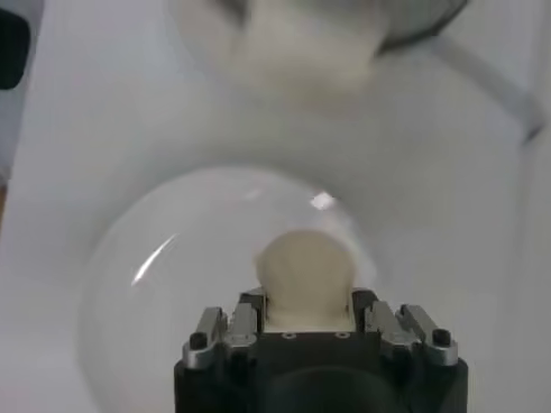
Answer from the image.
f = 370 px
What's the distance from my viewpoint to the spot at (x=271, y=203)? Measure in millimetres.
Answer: Approximately 396mm
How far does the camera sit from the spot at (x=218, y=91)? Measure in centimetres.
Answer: Approximately 40.7cm
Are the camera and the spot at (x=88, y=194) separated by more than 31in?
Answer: No
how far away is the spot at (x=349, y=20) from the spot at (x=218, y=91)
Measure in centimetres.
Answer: Approximately 21.4cm
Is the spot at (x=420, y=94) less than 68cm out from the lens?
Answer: Yes
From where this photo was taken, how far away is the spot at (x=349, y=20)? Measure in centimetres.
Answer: Approximately 22.1cm
